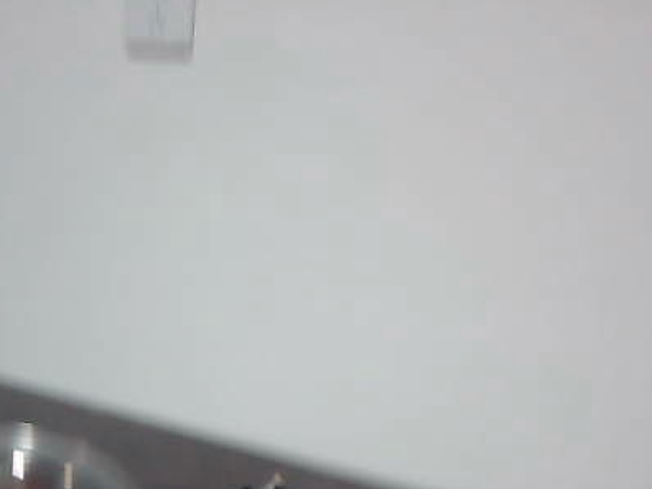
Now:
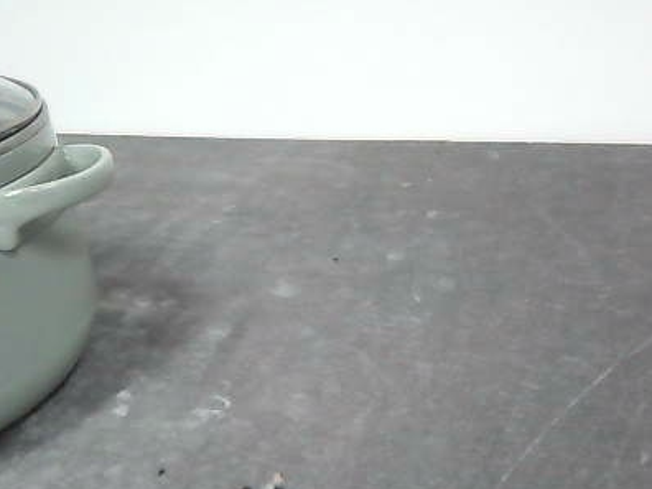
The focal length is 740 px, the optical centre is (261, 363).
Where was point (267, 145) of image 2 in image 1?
[314, 472]
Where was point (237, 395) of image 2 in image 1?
out of view
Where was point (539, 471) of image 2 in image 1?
out of view
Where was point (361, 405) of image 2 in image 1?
out of view
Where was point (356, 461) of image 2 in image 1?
out of view
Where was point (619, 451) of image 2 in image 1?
out of view
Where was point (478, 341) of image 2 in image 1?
out of view
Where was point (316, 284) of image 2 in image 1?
out of view
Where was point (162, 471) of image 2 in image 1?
out of view
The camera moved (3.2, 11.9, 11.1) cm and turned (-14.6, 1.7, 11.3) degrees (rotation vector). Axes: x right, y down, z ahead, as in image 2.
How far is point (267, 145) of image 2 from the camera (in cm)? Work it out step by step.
In image 1: (314, 472)
Lens distortion: small
Without the rotation = (314, 472) rotated by (14.6, -1.7, -11.3) degrees = (294, 273)
Disparity in y = 273 − 145 = 128 px
Pixels from centre = 273 − 363 = -90 px
Depth = (focal length × move down − pixels from centre × move ahead) / disparity = (740 × 11.9 − (-90) × 11.1) / 128 = (8806 − (-999)) / 128 = 9805 / 128 = 76.6 cm
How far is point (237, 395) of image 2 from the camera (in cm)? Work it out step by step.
In image 1: out of view, so can't triangulate
Depth by eye ≈ 38.2 cm
